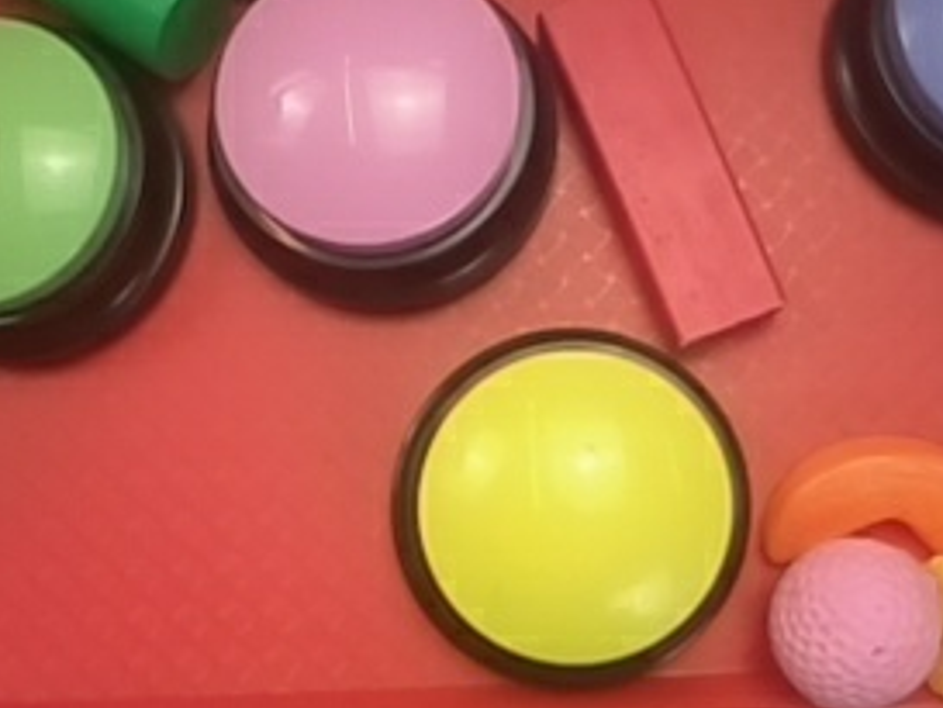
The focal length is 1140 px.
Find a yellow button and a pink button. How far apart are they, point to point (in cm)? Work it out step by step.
Yellow button: pixel (571, 495), depth ≈ 25.1 cm
Pink button: pixel (378, 112), depth ≈ 25.6 cm
Offset across the image ≈ 9.7 cm
Depth offset = 25.6 - 25.1 = 0.5 cm
Straight-line distance = √(offset across the image² + depth offset²) = √(9.7² + 0.5²) = 9.7 cm
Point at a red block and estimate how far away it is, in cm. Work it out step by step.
Location: (668, 160)
Edge pixels: (608, 184), (712, 139)
Span in pixels = √((712 - 608)² + (184 - 139)²) = 113 px
True span ≈ 2.8 cm
Distance = focal length × true span / span in pixels = 1140 × 2.8 / 113 = 28.2 cm
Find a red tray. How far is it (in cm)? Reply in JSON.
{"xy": [208, 640], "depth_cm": 28.4}
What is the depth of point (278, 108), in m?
0.256
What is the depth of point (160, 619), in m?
0.284
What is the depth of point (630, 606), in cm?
25.2
